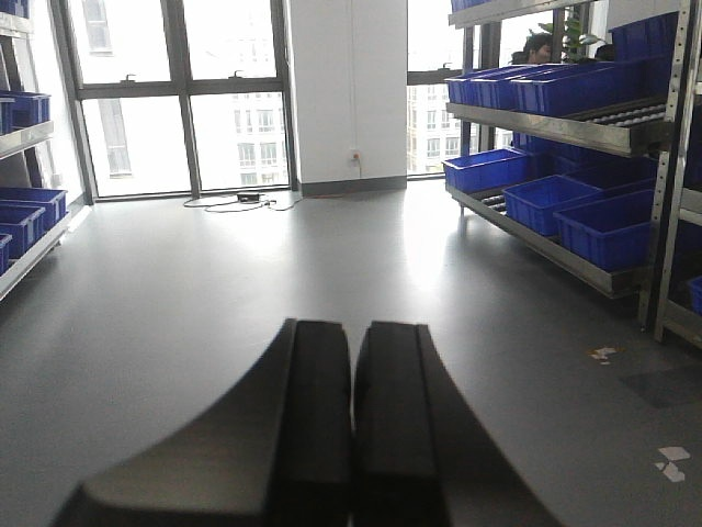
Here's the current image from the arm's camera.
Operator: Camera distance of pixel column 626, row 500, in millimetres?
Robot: Depth: 1257 millimetres.
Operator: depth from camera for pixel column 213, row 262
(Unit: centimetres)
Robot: Roughly 283.3 centimetres.
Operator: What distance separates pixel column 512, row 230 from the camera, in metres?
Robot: 2.660 metres from the camera.
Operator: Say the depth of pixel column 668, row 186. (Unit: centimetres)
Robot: It's roughly 185.0 centimetres from the lens.
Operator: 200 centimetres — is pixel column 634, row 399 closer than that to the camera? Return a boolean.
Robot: true
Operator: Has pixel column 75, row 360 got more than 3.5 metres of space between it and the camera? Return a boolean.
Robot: false
